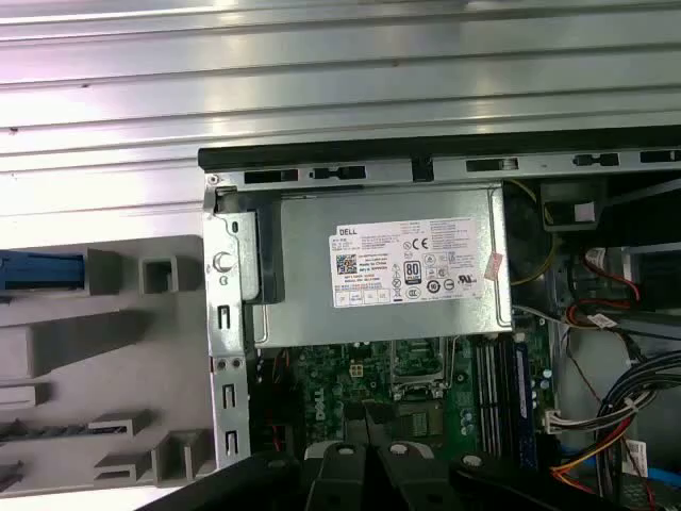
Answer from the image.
**Question:** Please identify which of pixel (350,418) and pixel (652,118) is nearest the camera.
(A) pixel (350,418)
(B) pixel (652,118)
**Answer:** (A)

**Question:** Please identify which of pixel (202,372) and pixel (583,253) is nearest the camera.
(A) pixel (583,253)
(B) pixel (202,372)
**Answer:** (A)

**Question:** Please identify which of pixel (592,169) and pixel (33,385) is nearest the camera.
(A) pixel (592,169)
(B) pixel (33,385)
**Answer:** (A)

**Question:** Find the depth of pixel (121,484).
(A) 14.4 inches
(B) 28.2 inches
**Answer:** (A)

**Question:** Q: distance between pixel (121,484) and pixel (583,253)?
(A) 16.8 inches
(B) 27.7 inches
(C) 10.2 inches
(D) 45.7 inches
**Answer:** (A)

